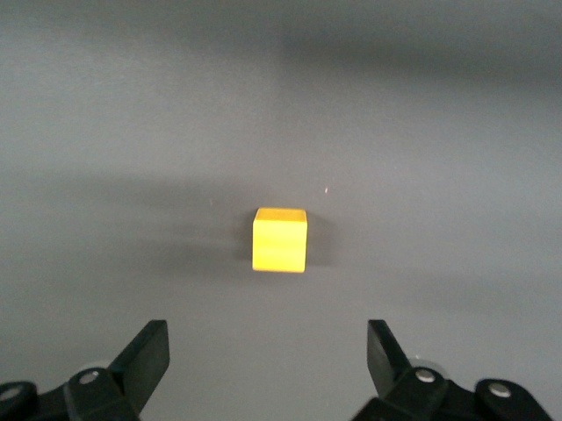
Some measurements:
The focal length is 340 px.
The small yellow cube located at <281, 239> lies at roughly 0.317m from the camera.
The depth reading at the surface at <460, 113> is 0.338m.
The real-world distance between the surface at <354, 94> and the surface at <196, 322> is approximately 0.306m.
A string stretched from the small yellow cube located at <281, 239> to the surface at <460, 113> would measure 0.219m.
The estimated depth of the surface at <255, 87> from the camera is 0.335m.
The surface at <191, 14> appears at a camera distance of 0.320m.
